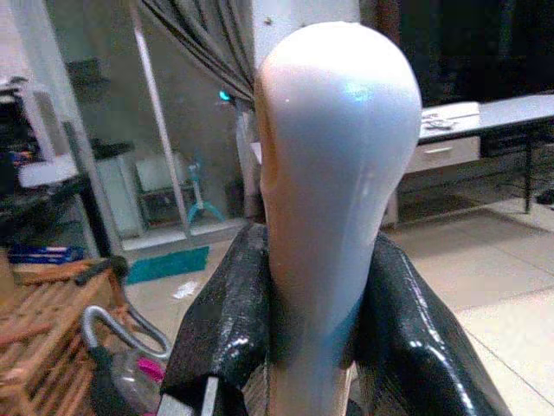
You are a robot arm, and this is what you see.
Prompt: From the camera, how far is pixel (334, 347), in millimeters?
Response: 72 mm

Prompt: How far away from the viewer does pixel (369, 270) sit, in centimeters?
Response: 7.3 cm

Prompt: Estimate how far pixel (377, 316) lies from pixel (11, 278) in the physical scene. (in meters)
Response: 1.432 m

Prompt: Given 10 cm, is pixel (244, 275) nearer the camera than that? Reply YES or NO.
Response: YES

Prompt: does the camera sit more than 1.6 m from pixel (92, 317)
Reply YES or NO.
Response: NO

